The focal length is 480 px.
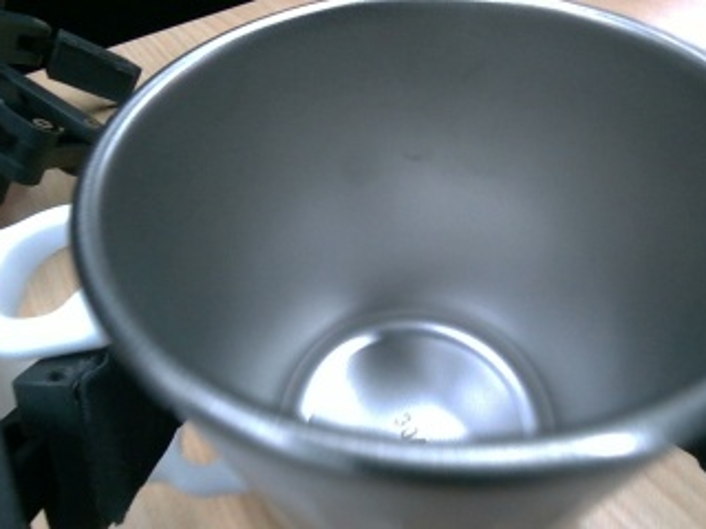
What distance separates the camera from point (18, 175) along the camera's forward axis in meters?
0.171

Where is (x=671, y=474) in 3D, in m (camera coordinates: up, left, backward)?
(-0.057, -0.086, -0.124)

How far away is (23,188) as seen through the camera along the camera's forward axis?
244 mm

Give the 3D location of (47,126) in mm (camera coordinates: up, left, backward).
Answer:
(49, 107, -171)

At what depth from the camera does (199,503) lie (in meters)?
0.130

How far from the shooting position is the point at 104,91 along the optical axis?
0.859 ft

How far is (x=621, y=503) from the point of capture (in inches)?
4.77

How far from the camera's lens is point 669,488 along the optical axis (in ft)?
0.401

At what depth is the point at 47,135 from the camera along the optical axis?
168 millimetres

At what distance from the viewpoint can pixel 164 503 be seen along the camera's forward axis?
137mm

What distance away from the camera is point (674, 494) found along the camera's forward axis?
12.1cm
